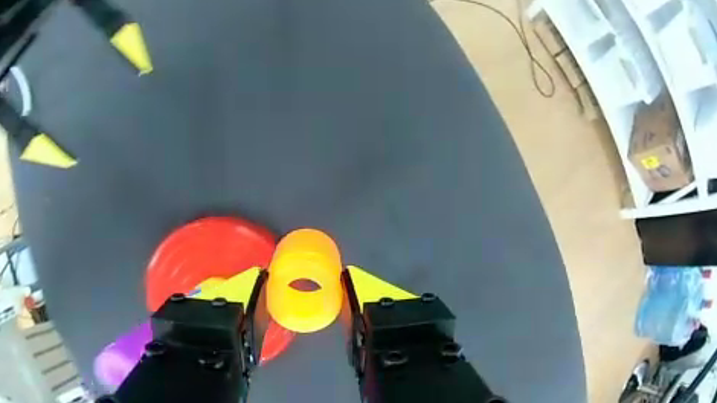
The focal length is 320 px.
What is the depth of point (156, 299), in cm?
29.5
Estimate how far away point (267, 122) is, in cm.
34.9
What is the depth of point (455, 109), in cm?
35.2
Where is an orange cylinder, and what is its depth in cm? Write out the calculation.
Location: (302, 278)
Edge pixels: (267, 280), (339, 280)
Apparent size = 339 - 267 = 72 px
Real size ≈ 2.8 cm
Depth = focal length × real size / apparent size = 320 × 2.8 / 72 = 12.4 cm
